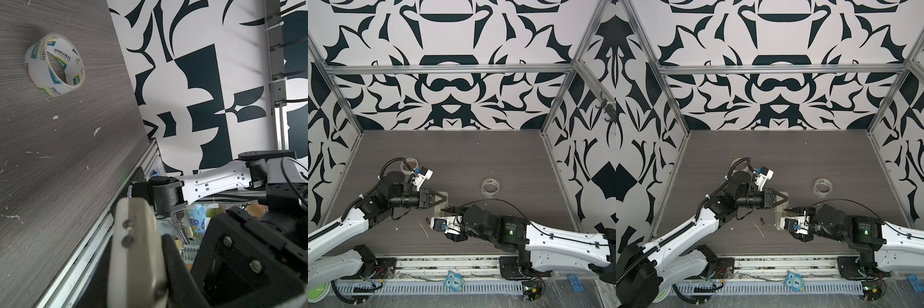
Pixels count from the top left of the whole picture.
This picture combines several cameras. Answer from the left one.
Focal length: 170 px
Which has more distance from the camera: the spot at (x=223, y=144) or the spot at (x=4, y=170)?
1) the spot at (x=223, y=144)
2) the spot at (x=4, y=170)

1

Along the camera's optical axis, how much farther is the spot at (x=174, y=31) than the spot at (x=92, y=89)?
1) 613 mm
2) 324 mm
3) 171 mm

3

What's the camera's distance to the spot at (x=304, y=135)?
1) 609 mm
2) 387 mm

1

nearer the camera? the spot at (x=243, y=179) or the spot at (x=58, y=19)
1) the spot at (x=58, y=19)
2) the spot at (x=243, y=179)

1

need distance the spot at (x=243, y=179) to the spot at (x=223, y=144)
1) 174 mm
2) 256 mm

2

